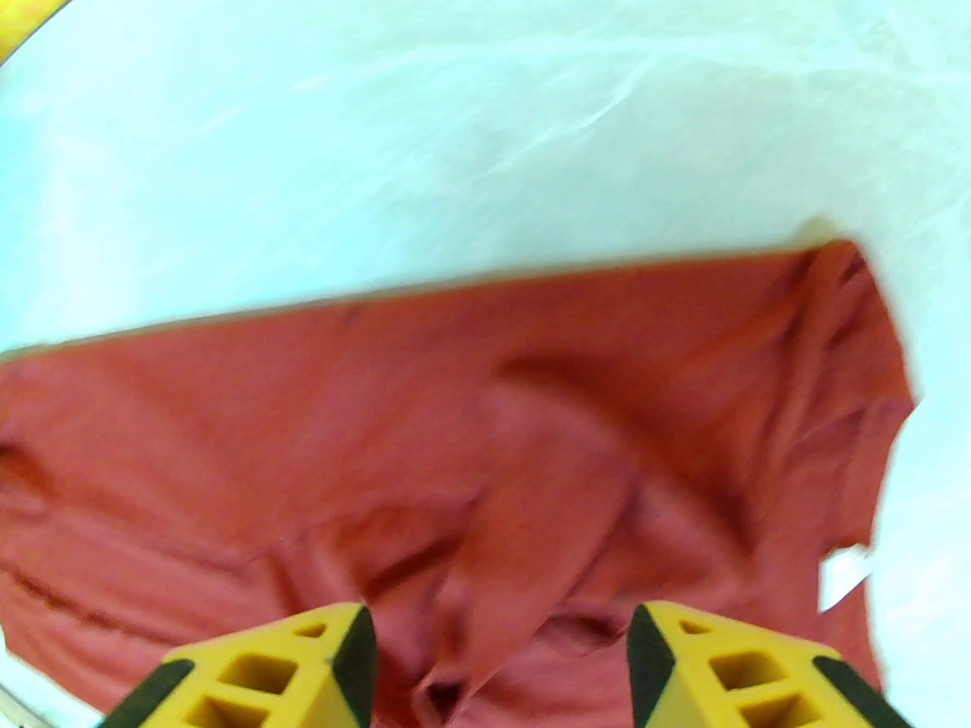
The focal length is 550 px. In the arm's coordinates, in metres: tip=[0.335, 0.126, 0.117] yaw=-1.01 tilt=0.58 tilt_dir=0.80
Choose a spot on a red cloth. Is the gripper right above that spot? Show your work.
Red cloth: pixel (513, 463)
Spot straight below the gripper: (539, 495)
Error right in the picture ≈ -0.010 m
Error up in the picture ≈ 0.012 m
Picture right, in the arm's axes = (cos(yaw), sin(yaw)) = (cos(-1.01), sin(-1.01)) = (0.532, -0.847)
Picture up, in the arm's axes = (-sin(yaw), cos(yaw)) = (0.847, 0.532)
Move = error right · picture right + error up · picture up = -0.010 · (0.532, -0.847) + 0.012 · (0.847, 0.532) = (0.005, 0.015) m
Goal = tip + move = (0.335, 0.126) + (0.005, 0.015) = (0.340, 0.141) m
Distance to move = √(0.005² + 0.015²) = 0.016 m
Lined up (within 0.02 m)? 0.016 < 0.02, so yes
